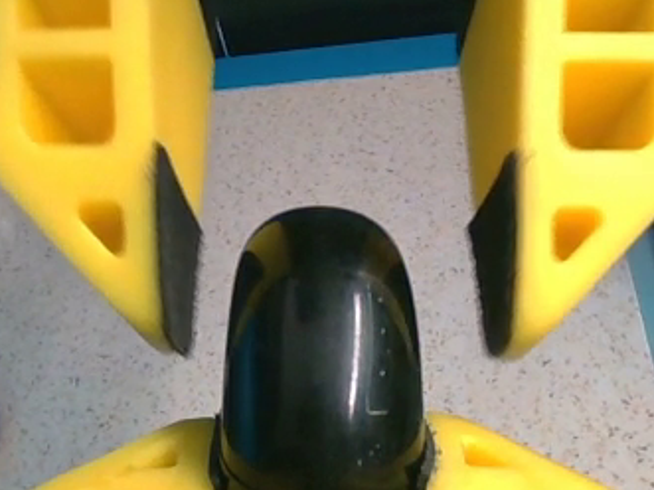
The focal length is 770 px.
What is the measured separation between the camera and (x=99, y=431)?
47.8 cm

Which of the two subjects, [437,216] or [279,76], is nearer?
[437,216]

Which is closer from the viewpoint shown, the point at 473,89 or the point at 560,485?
the point at 560,485

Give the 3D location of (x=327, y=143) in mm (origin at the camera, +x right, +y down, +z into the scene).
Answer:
(0, -83, 626)

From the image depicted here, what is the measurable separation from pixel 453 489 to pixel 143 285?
38 mm

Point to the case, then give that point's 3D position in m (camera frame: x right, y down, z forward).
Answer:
(321, 449), at (-0.001, 0.018, 0.068)

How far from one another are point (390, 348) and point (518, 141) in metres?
0.027

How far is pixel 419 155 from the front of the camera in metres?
0.596

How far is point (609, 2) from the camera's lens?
3.41 inches

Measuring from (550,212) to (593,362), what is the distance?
0.394 metres

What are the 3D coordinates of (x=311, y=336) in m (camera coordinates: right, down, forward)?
(-0.001, 0.008, 0.071)

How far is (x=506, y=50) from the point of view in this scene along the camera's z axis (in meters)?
0.090

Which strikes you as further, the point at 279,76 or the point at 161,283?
the point at 279,76

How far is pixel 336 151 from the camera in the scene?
2.028ft

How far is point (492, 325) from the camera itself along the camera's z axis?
0.093m

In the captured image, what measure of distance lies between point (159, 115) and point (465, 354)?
404mm

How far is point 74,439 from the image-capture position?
0.476 m

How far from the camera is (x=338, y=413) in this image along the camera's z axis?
69mm
